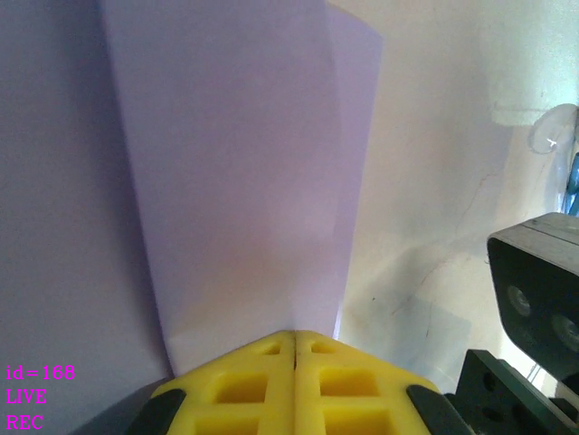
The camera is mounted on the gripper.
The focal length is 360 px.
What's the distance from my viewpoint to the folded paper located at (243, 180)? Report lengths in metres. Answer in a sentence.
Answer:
Its depth is about 0.072 meters.
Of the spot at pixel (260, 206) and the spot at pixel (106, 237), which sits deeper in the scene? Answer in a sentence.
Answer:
It would be the spot at pixel (260, 206).
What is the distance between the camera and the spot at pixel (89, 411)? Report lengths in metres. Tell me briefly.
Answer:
0.061 meters or so.
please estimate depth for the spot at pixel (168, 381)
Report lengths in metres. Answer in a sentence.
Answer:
I'd say 0.071 meters.
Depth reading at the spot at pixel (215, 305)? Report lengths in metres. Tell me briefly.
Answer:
Maybe 0.075 meters.
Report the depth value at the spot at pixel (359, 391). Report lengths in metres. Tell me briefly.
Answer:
Estimated at 0.072 meters.
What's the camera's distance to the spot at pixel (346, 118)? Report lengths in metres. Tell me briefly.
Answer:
0.090 meters.
